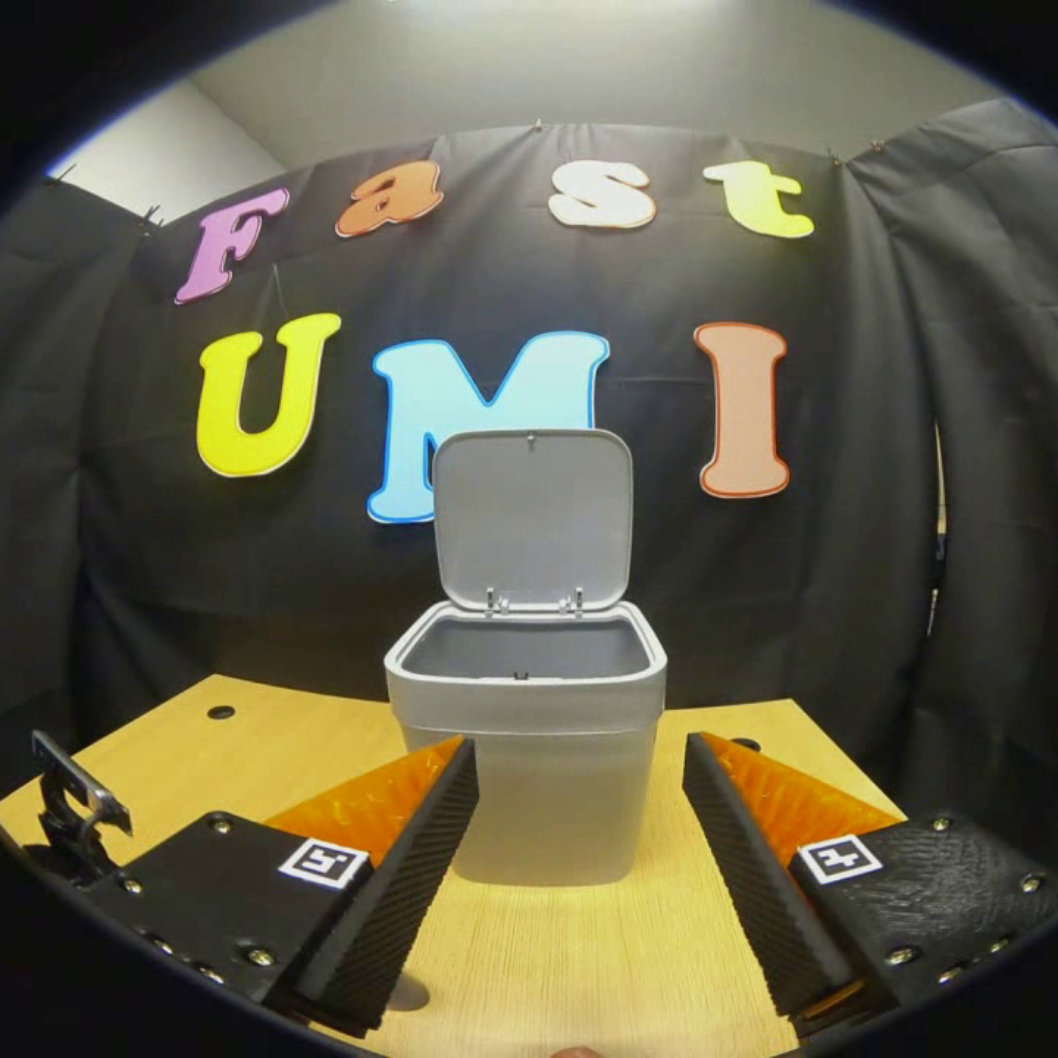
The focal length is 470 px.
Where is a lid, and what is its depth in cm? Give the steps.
Location: (532, 487)
Endpoints: (435, 520), (631, 520)
Apparent size = 631 - 435 = 196 px
Physical size ≈ 18.7 cm
Distance from the camera = focal length · physical size / apparent size = 470 · 18.7 / 196 = 44.8 cm
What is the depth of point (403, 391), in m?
0.607
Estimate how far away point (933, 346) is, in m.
0.540
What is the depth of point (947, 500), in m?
0.572
